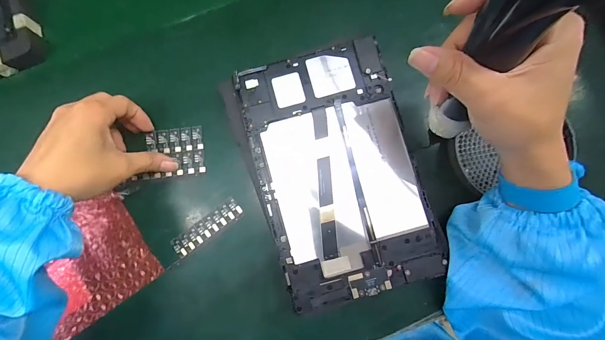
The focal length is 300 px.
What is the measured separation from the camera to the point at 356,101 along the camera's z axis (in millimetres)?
298

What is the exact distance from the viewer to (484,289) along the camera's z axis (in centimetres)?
25.5

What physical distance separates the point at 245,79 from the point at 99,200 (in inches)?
7.78

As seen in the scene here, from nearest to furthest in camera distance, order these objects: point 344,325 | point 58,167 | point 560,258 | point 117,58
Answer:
point 560,258 → point 58,167 → point 344,325 → point 117,58

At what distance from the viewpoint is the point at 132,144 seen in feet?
1.048

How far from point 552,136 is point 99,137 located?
1.106ft

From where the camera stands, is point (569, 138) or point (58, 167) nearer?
point (58, 167)

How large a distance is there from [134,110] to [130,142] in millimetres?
43

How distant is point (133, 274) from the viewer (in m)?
0.304

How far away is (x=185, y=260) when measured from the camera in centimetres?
30.8

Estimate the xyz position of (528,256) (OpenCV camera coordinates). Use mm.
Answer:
(164, 63, 218)

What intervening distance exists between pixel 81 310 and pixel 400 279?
0.316 m

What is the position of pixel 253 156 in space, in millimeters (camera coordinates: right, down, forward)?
(-48, -13, 293)

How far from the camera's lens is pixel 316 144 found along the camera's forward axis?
0.293m

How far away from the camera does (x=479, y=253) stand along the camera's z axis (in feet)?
0.859

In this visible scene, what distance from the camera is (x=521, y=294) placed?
0.239 meters

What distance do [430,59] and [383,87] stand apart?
106 mm

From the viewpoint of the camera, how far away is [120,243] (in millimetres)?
305

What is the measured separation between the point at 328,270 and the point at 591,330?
0.210 meters

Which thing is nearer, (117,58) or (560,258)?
(560,258)

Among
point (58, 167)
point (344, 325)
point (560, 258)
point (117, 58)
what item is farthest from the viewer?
point (117, 58)

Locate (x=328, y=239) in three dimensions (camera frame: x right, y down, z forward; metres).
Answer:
(0.025, 0.066, 0.285)

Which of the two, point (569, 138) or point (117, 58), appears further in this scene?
point (117, 58)
